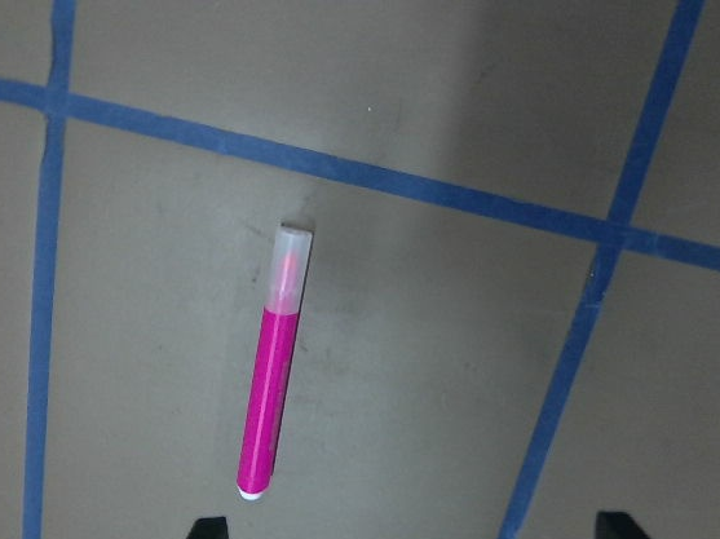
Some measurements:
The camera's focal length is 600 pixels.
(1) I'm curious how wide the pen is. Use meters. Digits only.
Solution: 0.017
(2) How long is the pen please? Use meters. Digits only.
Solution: 0.134
